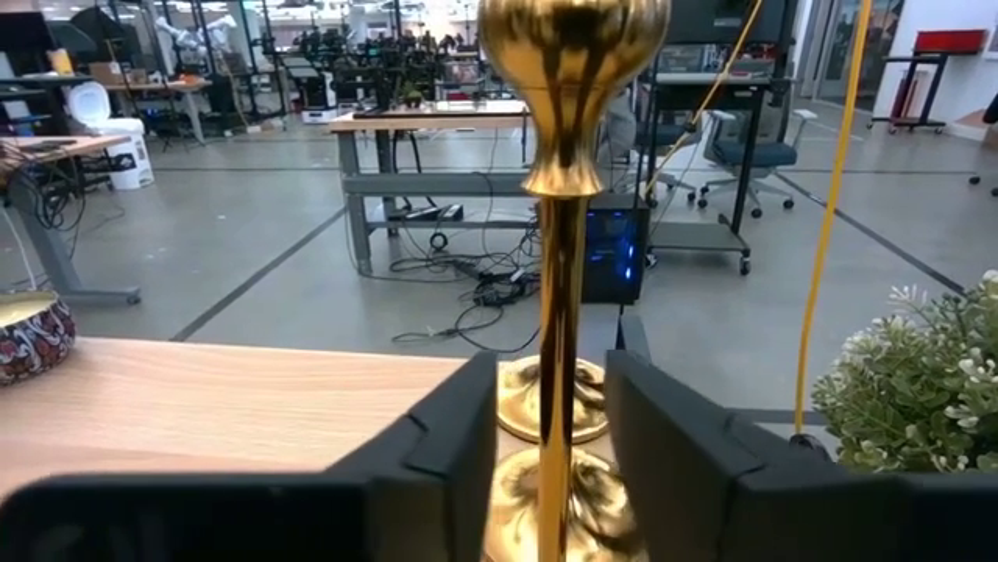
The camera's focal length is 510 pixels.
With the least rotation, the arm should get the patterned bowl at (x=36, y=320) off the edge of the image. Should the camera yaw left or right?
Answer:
right
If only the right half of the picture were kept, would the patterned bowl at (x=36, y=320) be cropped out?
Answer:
yes
